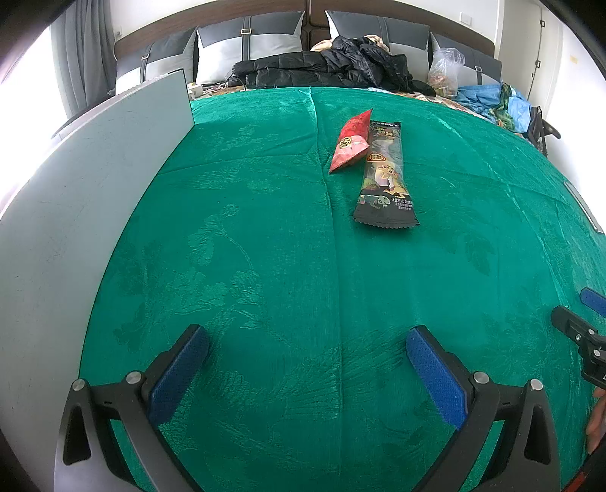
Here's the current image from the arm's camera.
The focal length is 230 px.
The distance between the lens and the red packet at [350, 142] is 18.8 cm.
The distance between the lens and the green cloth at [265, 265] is 14.0 cm.
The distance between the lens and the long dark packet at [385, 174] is 17.1 cm.
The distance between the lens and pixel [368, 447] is 8.0 cm.
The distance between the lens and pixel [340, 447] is 8.1 cm.
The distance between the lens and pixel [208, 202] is 17.7 cm.
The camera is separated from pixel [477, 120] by 38.6 cm.
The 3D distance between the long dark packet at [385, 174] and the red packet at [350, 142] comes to 4.7 cm.
